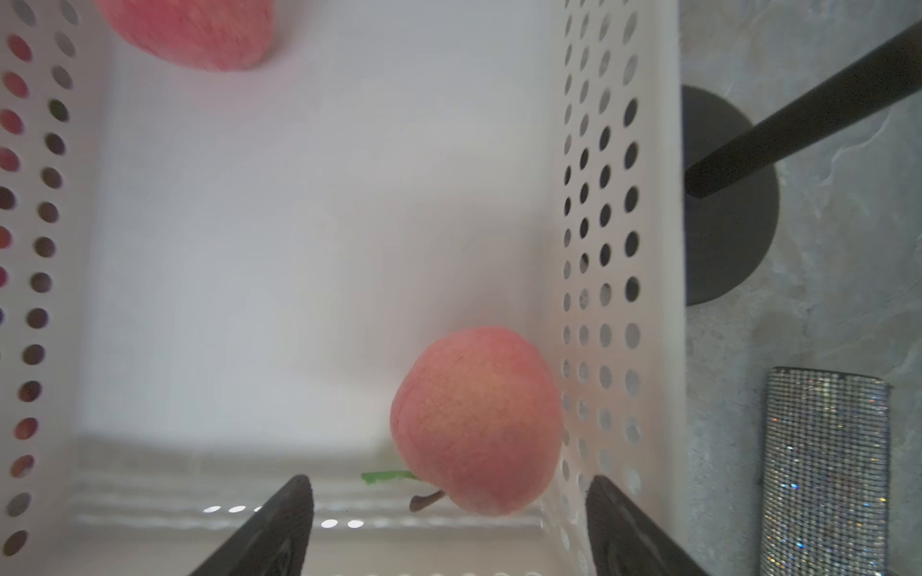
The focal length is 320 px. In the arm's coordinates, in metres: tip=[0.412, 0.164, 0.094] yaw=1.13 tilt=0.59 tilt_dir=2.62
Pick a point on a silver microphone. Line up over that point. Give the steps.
Silver microphone: pixel (826, 474)
Where the gripper would land: (446, 469)
Gap right in the image ≈ 0.178 m
Gap up in the image ≈ -0.014 m
Image right, in the arm's axes = (cos(yaw), sin(yaw)) = (cos(1.13), sin(1.13)) = (0.427, 0.904)
Image up, in the arm's axes = (-sin(yaw), cos(yaw)) = (-0.904, 0.427)
Move = gap right × image right + gap up × image up = 0.178 × (0.427, 0.904) + (-0.014) × (-0.904, 0.427) = (0.089, 0.155) m
New position = tip + move = (0.412, 0.164) + (0.089, 0.155) = (0.501, 0.319) m
Length of the move = √(0.089² + 0.155²) = 0.179 m
Lined up before moving (within 0.02 m)? 0.179 ≥ 0.02, so no
